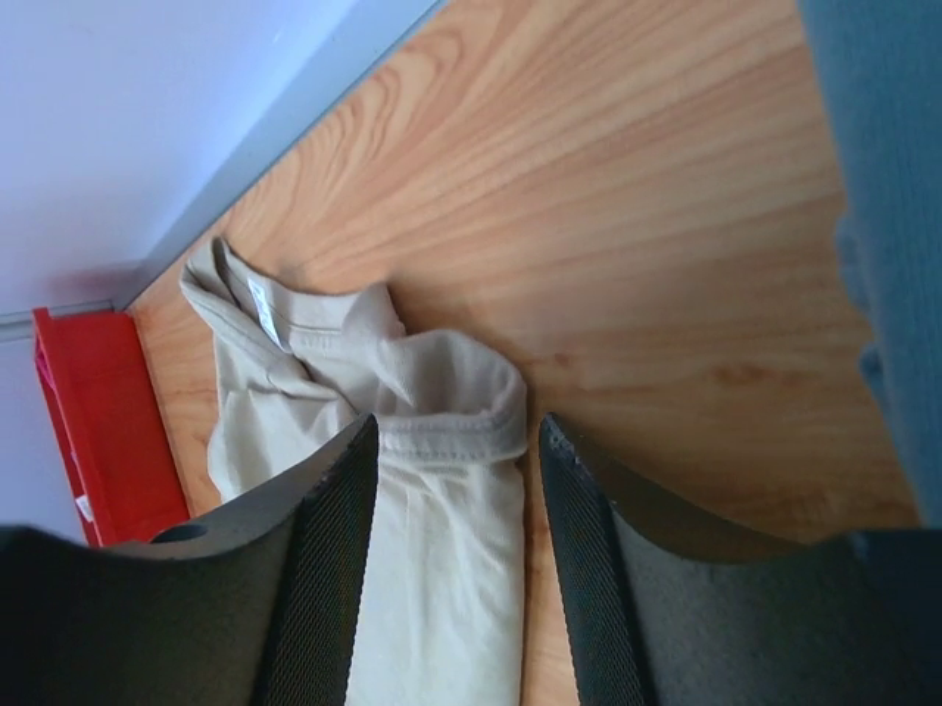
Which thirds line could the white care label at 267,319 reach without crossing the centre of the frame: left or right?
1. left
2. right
1. left

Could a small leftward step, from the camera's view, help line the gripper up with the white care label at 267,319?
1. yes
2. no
1. yes

